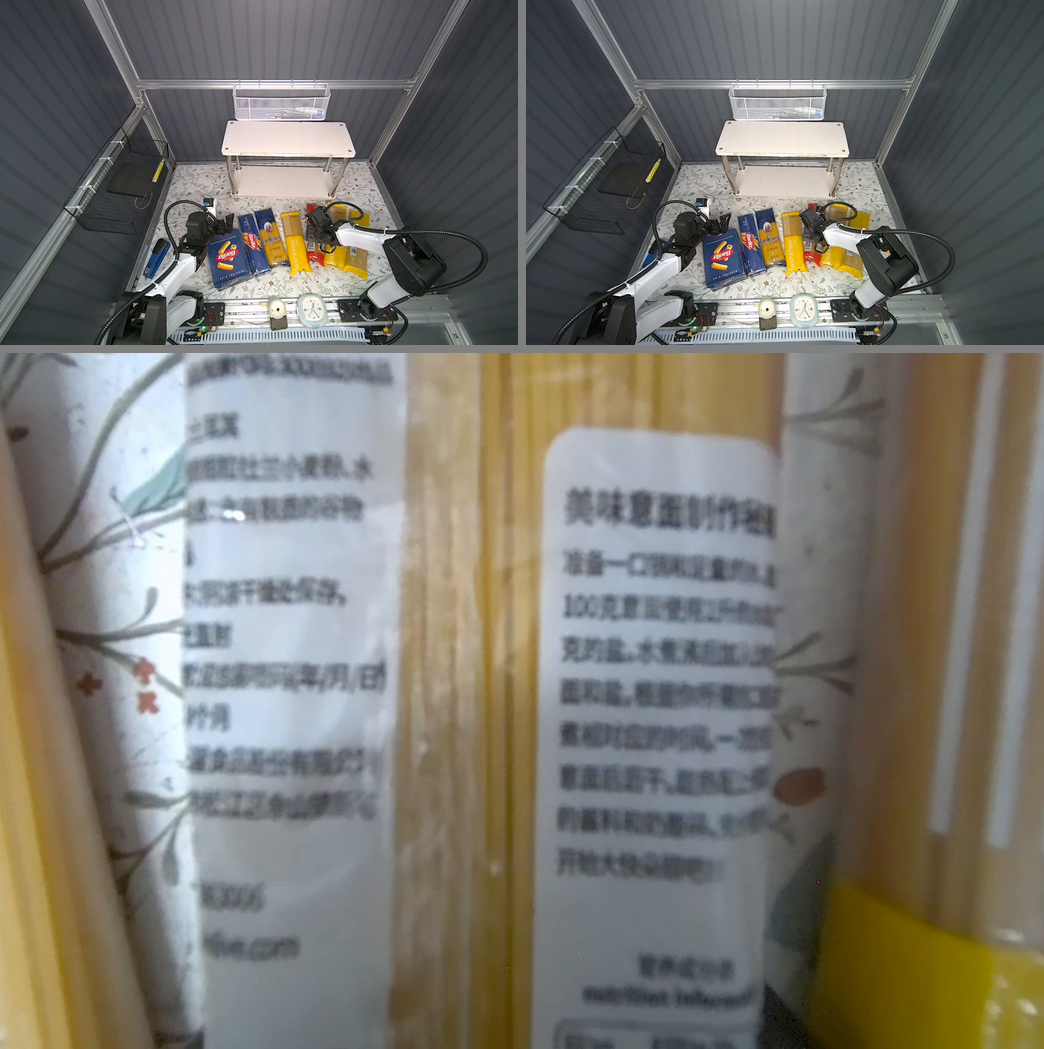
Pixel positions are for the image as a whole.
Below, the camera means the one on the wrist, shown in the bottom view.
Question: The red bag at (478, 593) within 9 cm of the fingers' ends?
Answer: yes

